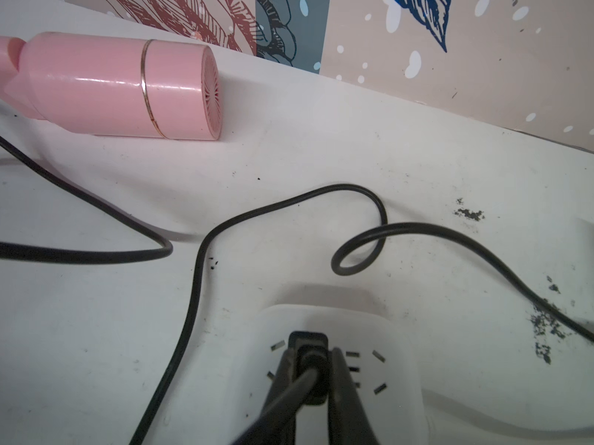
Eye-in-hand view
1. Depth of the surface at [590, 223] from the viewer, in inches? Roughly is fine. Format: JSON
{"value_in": 9}
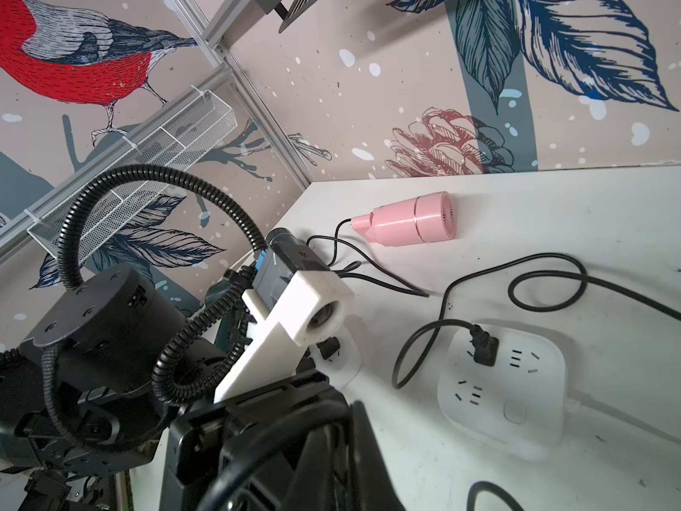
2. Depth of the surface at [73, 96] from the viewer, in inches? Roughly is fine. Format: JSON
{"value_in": 23}
